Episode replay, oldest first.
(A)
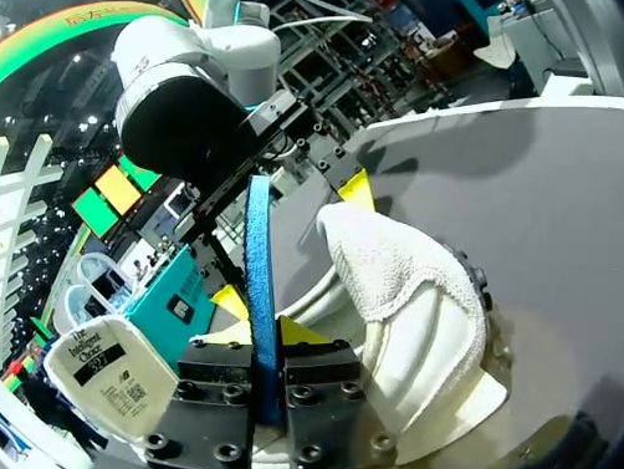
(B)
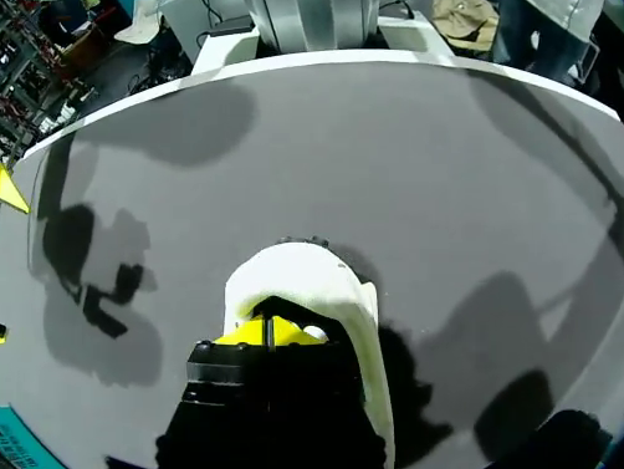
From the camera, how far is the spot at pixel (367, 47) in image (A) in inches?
79.1 inches

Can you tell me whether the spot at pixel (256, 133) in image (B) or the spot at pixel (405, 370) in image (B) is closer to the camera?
the spot at pixel (405, 370) in image (B)

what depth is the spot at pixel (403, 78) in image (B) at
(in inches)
10.4 inches

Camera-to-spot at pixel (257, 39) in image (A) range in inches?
9.9 inches

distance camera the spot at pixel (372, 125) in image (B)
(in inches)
9.7 inches

